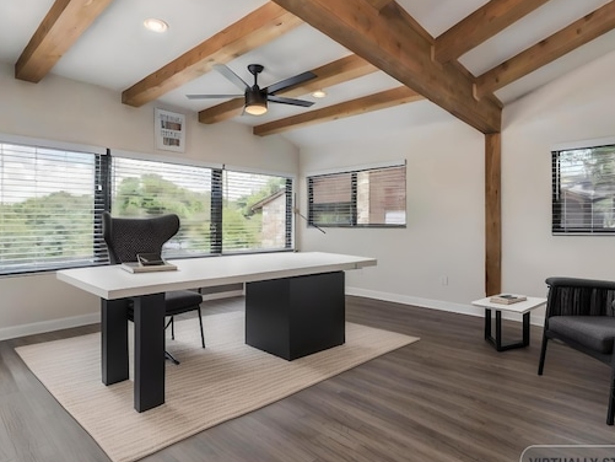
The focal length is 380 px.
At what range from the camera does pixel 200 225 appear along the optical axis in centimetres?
494

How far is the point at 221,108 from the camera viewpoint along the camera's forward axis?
177 inches

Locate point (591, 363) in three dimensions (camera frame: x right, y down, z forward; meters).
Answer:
(2.11, 0.99, 2.99)

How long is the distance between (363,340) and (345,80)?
2.37m

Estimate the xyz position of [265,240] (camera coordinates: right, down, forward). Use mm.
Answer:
(-669, 142, 5878)

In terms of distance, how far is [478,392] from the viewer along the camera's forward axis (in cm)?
244

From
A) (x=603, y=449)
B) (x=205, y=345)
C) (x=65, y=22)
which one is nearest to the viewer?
(x=603, y=449)

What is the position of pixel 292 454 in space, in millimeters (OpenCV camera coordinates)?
(-74, 1039, 1763)

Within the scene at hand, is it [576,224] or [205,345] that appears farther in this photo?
[576,224]

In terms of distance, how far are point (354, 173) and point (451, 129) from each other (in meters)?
1.45

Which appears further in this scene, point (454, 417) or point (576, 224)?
point (576, 224)

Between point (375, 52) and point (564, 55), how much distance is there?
2.17 meters

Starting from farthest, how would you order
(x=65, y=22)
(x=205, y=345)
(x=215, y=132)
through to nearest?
(x=215, y=132)
(x=205, y=345)
(x=65, y=22)

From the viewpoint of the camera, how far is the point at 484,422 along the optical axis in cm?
209

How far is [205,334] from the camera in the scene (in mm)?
3478

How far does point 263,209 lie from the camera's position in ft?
19.2

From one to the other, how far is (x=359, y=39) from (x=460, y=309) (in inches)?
132

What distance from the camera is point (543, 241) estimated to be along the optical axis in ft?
13.2

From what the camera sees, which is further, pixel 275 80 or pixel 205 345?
pixel 275 80

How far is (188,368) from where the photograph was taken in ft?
8.82

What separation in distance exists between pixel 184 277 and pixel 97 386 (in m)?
0.99

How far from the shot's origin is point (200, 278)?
84.4 inches

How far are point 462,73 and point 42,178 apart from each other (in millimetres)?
4122
